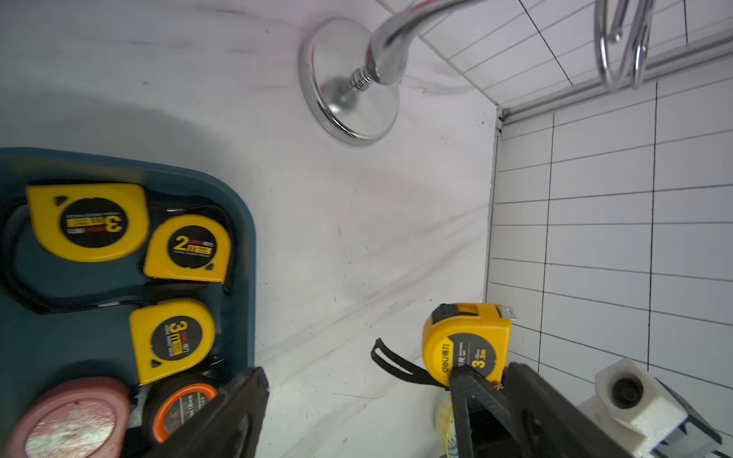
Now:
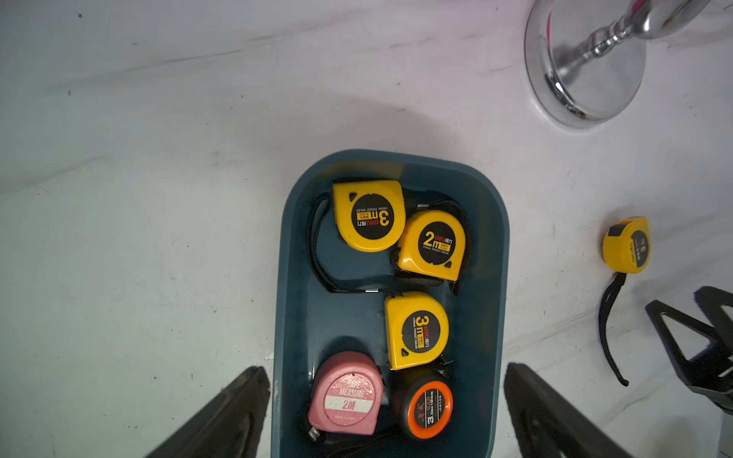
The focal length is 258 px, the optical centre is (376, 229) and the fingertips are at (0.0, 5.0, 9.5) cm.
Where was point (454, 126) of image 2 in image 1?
[224, 133]
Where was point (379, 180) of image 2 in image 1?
[105, 183]
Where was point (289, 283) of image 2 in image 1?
out of view
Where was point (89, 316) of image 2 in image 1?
out of view
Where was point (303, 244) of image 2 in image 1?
out of view
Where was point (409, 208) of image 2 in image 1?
[156, 212]
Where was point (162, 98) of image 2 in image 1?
out of view
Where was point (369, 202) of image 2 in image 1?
[88, 207]
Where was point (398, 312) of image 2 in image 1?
[145, 322]
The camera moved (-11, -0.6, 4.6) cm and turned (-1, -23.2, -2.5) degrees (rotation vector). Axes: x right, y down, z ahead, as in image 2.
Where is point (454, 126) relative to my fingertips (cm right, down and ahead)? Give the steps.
Match in image 1: (224, 133)
Lens distortion: small
With the camera's turn undone = (224, 133) rotated by (1, 23.2, 2.5) degrees = (346, 137)
Disparity in x = 346 - 454 = -108 px
Pixels from centre = 346 - 376 = -30 px
Depth = (focal length * move right - pixels from centre * move ahead) / disparity = (258 * (-11) - (-30) * 4.6) / (-108) = (-2838 - (-138)) / (-108) = -2700 / (-108) = 25.0 cm
Right of the camera: about 7.6 cm
Down from the camera: about -9.4 cm
Offset = (right, down, depth) - fingertips = (7.6, -9.4, 25.0) - (0.0, 5.0, 9.5) = (7.6, -14.4, 15.5) cm
Between the fingers? no
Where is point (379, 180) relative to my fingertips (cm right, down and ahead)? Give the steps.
Match in image 1: (105, 183)
Lens distortion: small
With the camera's turn undone = (105, 183) rotated by (1, 23.2, 2.5) degrees = (267, 183)
Disparity in x = 267 - 379 = -112 px
Pixels from centre = 267 - 376 = -109 px
Depth = (focal length * move right - pixels from centre * move ahead) / disparity = (258 * (-11) - (-109) * 4.6) / (-112) = (-2838 - (-501.4)) / (-112) = -2336.6 / (-112) = 20.9 cm
Right of the camera: about 0.2 cm
Down from the camera: about -3.7 cm
Offset = (right, down, depth) - fingertips = (0.2, -3.7, 20.9) - (0.0, 5.0, 9.5) = (0.2, -8.7, 11.4) cm
Between the fingers? no
